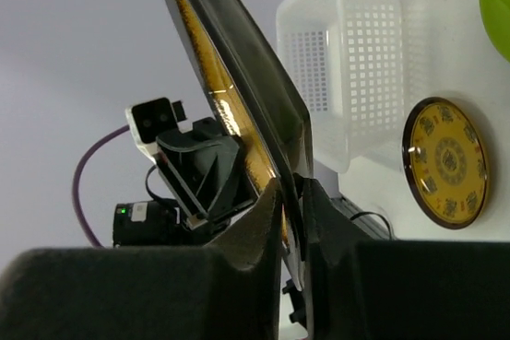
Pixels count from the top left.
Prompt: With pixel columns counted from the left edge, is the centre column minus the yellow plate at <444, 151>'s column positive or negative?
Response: negative

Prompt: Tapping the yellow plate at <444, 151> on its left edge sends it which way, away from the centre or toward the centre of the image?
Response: away from the centre

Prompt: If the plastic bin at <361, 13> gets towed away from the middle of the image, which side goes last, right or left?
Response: left

